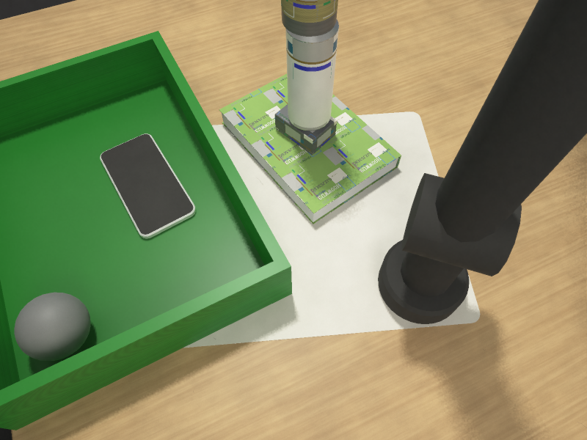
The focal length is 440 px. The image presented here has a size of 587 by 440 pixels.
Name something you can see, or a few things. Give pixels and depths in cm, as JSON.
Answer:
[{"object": "book", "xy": [301, 169], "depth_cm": 54.6}, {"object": "ball", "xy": [52, 326], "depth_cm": 41.0}, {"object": "can", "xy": [310, 78], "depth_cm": 46.3}, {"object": "phone", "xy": [147, 185], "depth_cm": 55.4}]

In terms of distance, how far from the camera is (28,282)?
1.635 ft

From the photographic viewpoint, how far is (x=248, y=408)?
0.433 meters

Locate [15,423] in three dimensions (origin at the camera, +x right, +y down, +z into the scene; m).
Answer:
(-0.260, 0.190, 0.410)

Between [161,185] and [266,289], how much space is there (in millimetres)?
210

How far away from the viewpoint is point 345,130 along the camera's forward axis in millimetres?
576

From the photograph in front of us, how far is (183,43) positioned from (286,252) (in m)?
0.409

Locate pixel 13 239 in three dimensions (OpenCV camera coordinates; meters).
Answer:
(-0.335, 0.023, 0.526)

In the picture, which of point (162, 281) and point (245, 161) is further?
point (245, 161)

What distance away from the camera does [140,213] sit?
0.533 metres

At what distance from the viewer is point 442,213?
0.334m

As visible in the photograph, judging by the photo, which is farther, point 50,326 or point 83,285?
point 83,285

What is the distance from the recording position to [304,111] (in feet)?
1.661

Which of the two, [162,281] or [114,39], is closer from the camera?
[162,281]

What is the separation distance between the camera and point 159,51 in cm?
58.5

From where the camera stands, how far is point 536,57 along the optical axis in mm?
194

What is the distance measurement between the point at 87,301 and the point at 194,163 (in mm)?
212

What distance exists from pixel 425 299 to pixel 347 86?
0.352 metres
